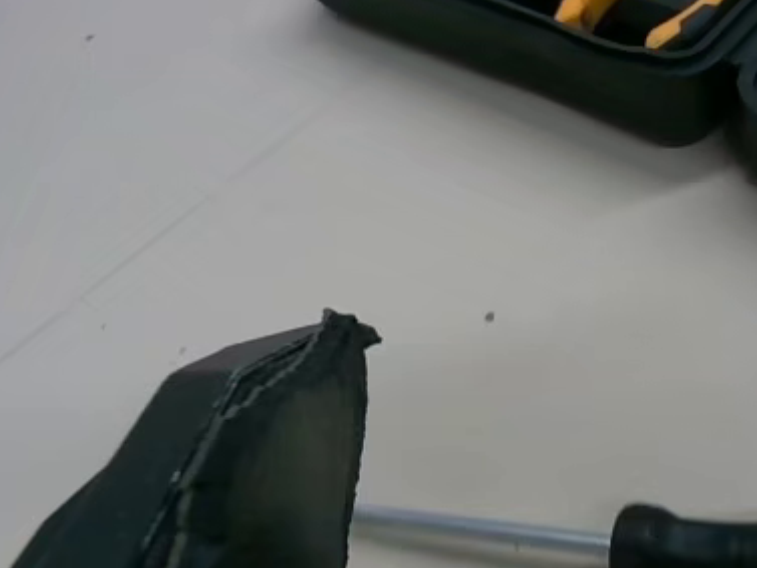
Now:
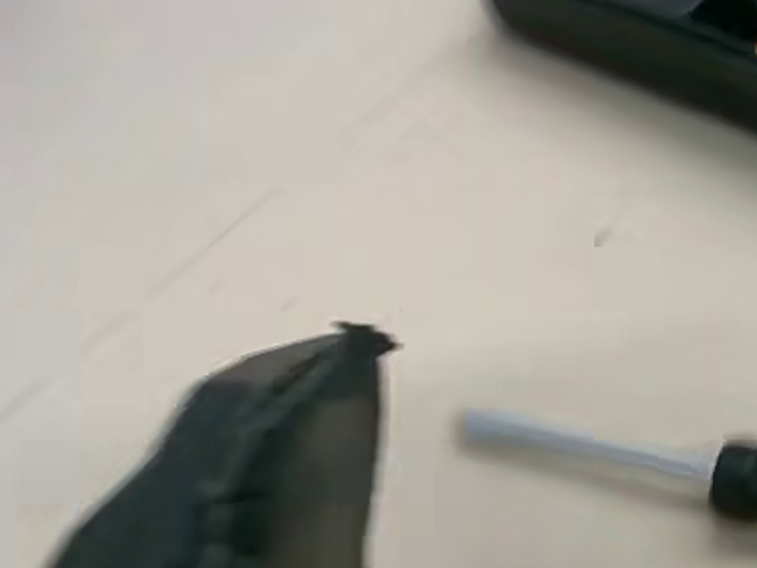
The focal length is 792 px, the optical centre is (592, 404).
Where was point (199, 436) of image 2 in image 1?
on the gripper
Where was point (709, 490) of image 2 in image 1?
moved
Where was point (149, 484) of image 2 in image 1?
on the gripper
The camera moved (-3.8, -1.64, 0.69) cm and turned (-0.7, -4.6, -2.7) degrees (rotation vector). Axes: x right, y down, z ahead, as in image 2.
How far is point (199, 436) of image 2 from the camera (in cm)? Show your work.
In image 1: it moves with the camera, so can't triangulate
Depth by eye ≈ 6.5 cm
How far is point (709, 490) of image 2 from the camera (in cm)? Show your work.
In image 1: it moved, so can't triangulate
Depth by eye ≈ 20.6 cm
